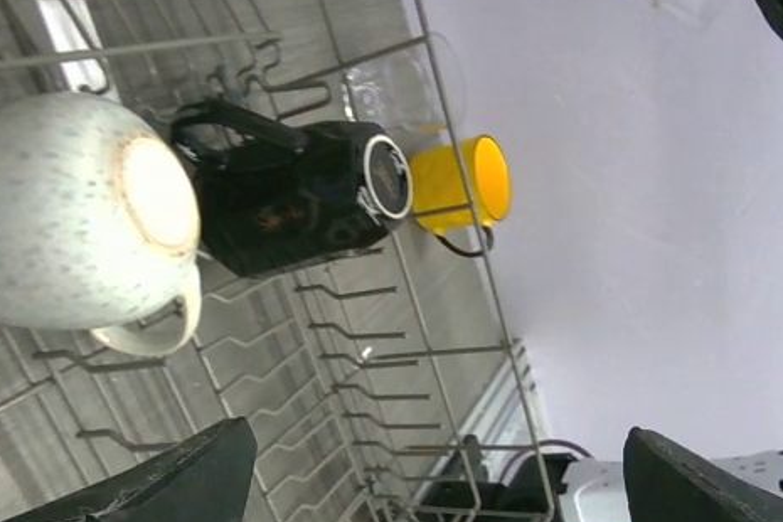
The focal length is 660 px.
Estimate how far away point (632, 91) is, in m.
0.724
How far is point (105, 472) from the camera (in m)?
0.375
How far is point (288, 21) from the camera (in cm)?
54.3
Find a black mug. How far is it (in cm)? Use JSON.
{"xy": [295, 197], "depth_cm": 35.8}
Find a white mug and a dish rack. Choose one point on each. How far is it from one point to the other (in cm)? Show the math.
White mug: at (54, 211), depth: about 23.4 cm
Dish rack: at (362, 362), depth: about 56.9 cm
Difference across the image: about 9.0 cm
Depth difference = 56.9 - 23.4 = 33.5 cm
Distance = sqrt(difference across the image^2 + depth difference^2) = sqrt(9.0^2 + 33.5^2) = 34.7 cm
